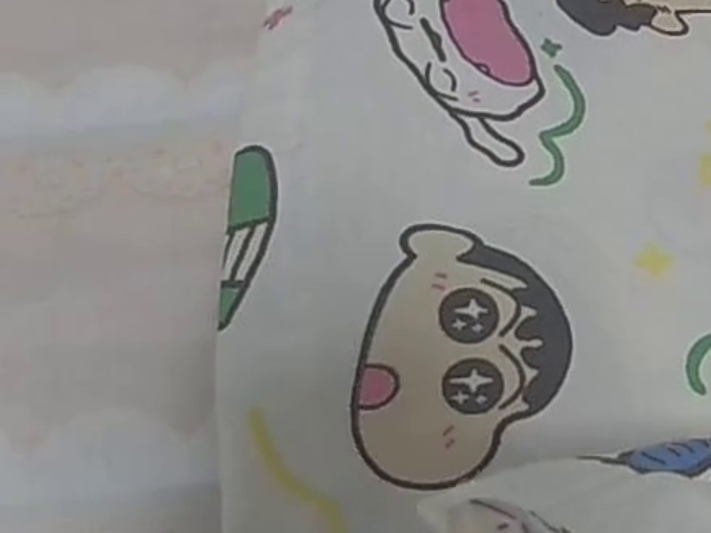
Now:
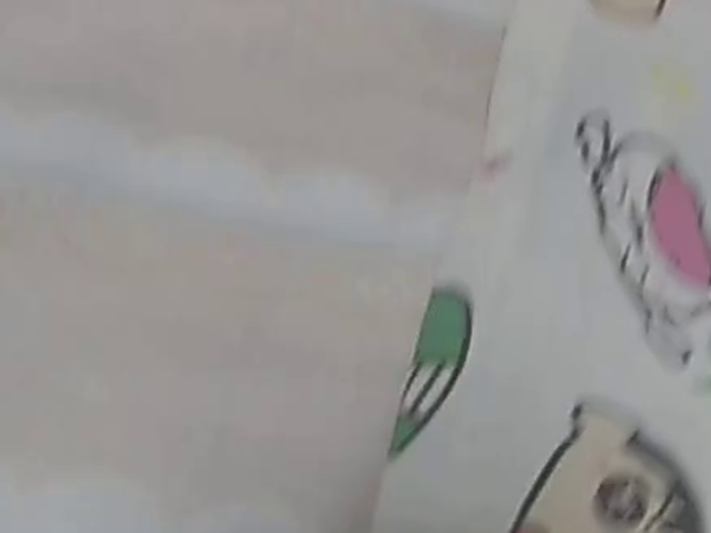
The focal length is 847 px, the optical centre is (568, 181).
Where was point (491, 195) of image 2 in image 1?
[276, 47]
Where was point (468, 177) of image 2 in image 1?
[254, 35]
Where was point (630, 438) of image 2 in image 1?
[466, 251]
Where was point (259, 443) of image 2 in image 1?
[88, 352]
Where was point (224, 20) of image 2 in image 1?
out of view
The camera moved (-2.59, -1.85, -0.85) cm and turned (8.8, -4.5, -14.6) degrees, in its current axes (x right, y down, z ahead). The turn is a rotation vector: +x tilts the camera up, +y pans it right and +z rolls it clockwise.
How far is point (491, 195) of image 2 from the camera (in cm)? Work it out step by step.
Match in image 1: (276, 47)
Lens distortion: too large to triangulate
Depth by eye ≈ 20.2 cm
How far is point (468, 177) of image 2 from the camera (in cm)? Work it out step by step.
Match in image 1: (254, 35)
Lens distortion: too large to triangulate
Depth by eye ≈ 20.3 cm
